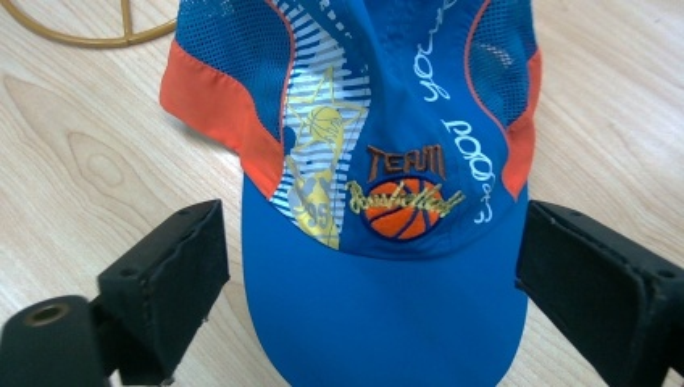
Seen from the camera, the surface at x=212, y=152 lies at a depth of 0.200 meters.
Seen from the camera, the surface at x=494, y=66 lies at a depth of 0.160 meters.
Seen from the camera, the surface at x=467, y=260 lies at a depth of 0.157 meters.
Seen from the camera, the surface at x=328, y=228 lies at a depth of 0.153 meters.
